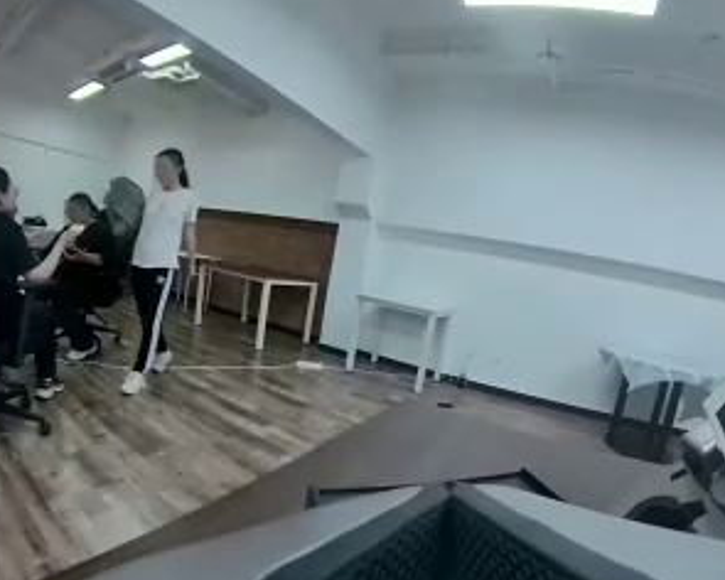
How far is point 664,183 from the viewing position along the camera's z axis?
103.44 inches

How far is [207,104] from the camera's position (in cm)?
557.3

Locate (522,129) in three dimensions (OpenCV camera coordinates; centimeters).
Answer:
(152.4, -162.4, 327.8)

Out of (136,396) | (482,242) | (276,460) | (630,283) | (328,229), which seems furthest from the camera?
(328,229)

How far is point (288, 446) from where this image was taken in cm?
206.7

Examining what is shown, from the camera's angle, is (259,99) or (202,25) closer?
(202,25)

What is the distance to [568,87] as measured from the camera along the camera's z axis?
3028 millimetres

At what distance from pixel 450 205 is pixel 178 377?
290.7 centimetres

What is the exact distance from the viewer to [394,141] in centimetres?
394.6

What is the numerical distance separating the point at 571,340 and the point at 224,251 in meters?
4.672

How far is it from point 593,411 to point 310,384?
265.6 centimetres

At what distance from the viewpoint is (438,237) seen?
3780 mm

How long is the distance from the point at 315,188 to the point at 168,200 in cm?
213.2

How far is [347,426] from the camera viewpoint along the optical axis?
7.940ft

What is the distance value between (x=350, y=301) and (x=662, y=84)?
385.3 cm

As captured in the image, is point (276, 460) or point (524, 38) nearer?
point (276, 460)

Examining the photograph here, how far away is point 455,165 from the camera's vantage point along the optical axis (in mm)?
3620

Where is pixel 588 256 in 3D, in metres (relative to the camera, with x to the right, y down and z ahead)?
(2.090, -0.326, 3.041)

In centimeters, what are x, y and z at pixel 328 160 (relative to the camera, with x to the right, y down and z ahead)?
(-44.7, -156.6, 446.9)

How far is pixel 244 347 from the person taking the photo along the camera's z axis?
385.1 centimetres

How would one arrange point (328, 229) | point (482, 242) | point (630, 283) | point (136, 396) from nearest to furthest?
point (136, 396) → point (630, 283) → point (482, 242) → point (328, 229)

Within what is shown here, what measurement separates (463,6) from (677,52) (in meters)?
1.980

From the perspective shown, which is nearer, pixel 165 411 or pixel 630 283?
pixel 165 411
